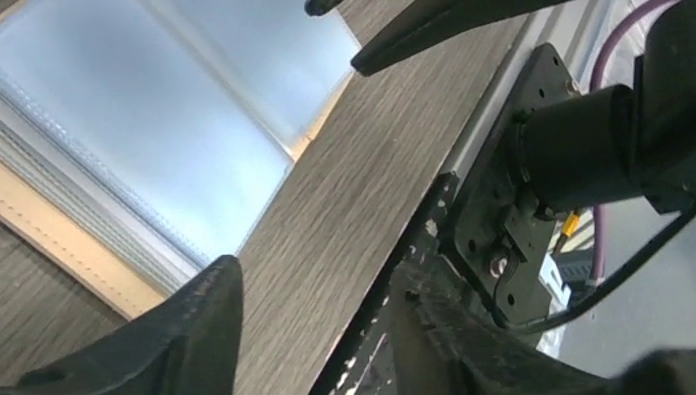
### How far does the camera sit from the surface at (200, 79) (centimeters)? Round it.
20

### How far does the camera sit from the surface at (126, 174) (centimeters)? Round it.
17

### How far does the camera sit from the surface at (87, 66) (centimeters)? Round it.
17

### How far does the camera sit from the surface at (156, 230) (centimeters)? Round it.
17

### How far does the camera sit from the surface at (194, 51) (centimeters)? Round it.
20

### How far does the camera sit from the surface at (676, 160) (centimeters)? Round it.
26

### What depth would a depth sensor at the camera report for the surface at (215, 70) (centimeters)? Round it.
20

